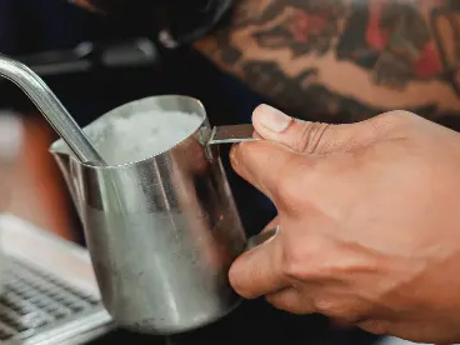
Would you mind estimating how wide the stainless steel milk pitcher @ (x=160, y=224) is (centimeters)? 6.5 centimeters
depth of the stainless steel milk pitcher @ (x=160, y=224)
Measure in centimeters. 50.5 centimeters
